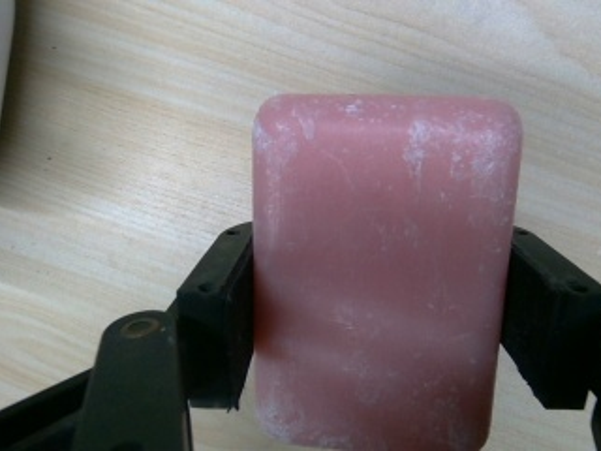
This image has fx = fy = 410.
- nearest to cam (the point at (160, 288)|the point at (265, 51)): The point at (265, 51)
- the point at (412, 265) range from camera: 7.1 cm
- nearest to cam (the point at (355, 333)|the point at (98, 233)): The point at (355, 333)
